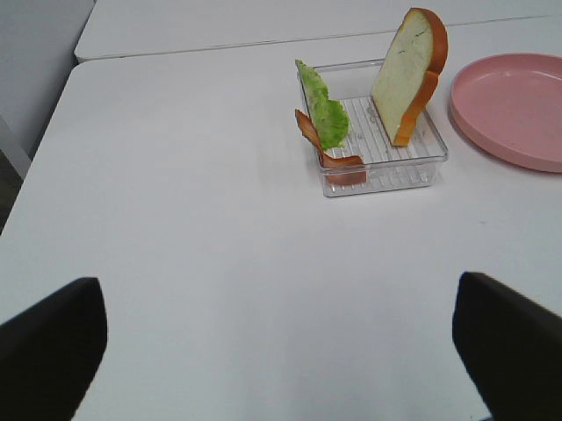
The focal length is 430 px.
If the gripper moved sideways into the lettuce, which side of the gripper, left or right, would lead into the contact, as the camera sees it?
=> right
Should the gripper head left in the camera's view if it wants to get sideways closer to the lettuce?
=> no
